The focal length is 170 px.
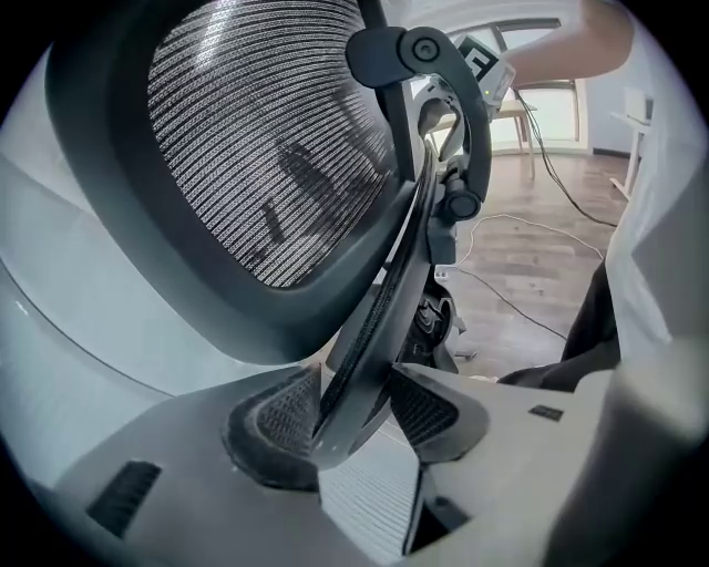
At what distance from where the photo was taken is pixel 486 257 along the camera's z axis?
42.17 inches

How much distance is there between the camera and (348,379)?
0.285 ft

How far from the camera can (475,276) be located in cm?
105.3

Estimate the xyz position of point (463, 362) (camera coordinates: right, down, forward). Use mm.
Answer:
(634, 472, 821)

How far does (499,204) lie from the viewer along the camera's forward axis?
4.035 feet

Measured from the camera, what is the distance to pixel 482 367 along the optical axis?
0.75 meters

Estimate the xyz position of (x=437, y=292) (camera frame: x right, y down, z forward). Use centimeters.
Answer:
(19.2, 2.5, 36.7)

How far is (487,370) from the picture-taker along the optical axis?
28.35 inches

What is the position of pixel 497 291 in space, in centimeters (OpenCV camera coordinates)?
(94.2, 6.4, 90.6)

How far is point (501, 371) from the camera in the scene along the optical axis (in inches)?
26.49

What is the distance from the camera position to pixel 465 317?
955mm

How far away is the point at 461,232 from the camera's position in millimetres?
1329
